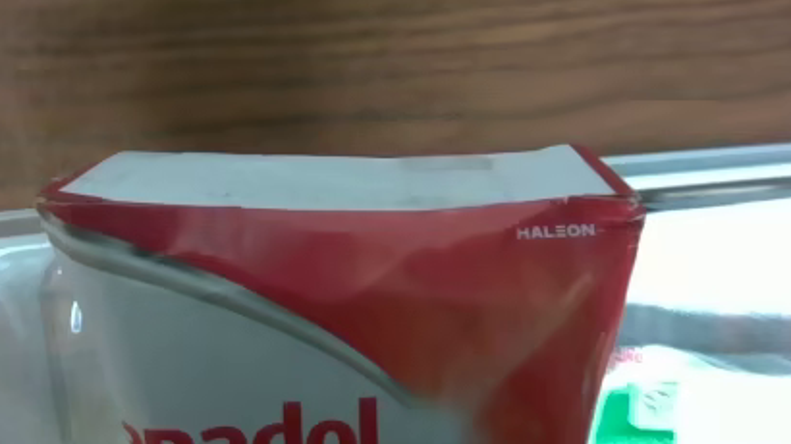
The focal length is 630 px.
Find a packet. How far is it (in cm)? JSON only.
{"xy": [355, 309], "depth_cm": 6.5}
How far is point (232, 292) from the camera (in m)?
0.064
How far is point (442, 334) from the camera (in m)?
0.067
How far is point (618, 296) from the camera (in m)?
0.071
